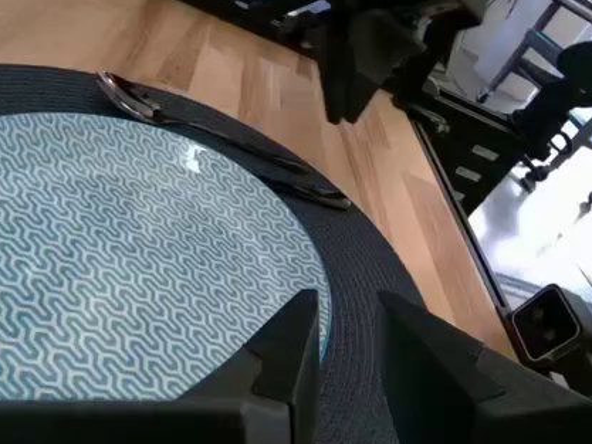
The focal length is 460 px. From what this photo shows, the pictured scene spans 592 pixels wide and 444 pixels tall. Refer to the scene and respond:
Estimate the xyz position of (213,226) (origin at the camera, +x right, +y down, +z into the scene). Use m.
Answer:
(-0.048, 0.003, 0.274)

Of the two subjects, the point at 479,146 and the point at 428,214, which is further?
the point at 479,146

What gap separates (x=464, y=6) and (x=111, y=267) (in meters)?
0.279

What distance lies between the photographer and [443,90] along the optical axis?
0.689 metres

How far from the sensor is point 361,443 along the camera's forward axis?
221 millimetres

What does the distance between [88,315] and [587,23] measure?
3.750 m

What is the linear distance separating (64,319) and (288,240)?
0.430ft

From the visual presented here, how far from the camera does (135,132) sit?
0.294 m

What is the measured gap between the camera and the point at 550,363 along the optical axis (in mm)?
304

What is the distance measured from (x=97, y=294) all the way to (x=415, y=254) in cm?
24.9

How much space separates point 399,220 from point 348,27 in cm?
16.4

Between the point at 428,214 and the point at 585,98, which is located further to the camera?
the point at 585,98

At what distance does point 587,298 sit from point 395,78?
77.70 inches

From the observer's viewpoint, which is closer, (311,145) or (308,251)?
(308,251)

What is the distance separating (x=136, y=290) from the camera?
22.2cm

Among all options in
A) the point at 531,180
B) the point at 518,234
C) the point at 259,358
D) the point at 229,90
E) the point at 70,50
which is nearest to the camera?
the point at 259,358

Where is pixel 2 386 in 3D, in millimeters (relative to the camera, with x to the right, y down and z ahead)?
(-104, 58, 164)

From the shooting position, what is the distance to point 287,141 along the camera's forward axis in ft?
1.403

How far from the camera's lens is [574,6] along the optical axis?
2.955m

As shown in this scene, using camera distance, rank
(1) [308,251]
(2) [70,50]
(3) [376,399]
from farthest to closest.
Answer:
(2) [70,50] > (1) [308,251] > (3) [376,399]

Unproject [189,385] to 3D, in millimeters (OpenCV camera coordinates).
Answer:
(-46, 70, 197)

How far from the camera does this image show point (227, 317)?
23.2 cm

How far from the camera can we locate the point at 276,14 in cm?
59.3
